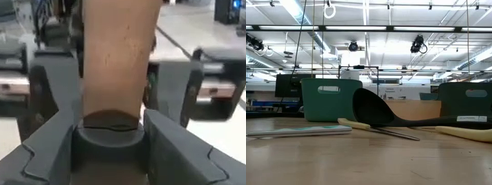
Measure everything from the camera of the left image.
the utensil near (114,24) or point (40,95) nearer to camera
the utensil near (114,24)
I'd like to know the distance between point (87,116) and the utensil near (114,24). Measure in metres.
roughly 0.033 m
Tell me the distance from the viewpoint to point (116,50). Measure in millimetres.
roughly 86 mm
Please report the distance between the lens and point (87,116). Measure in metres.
roughly 0.097 m
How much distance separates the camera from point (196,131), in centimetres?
roughly 243.0 cm
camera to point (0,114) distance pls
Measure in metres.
roughly 0.196 m
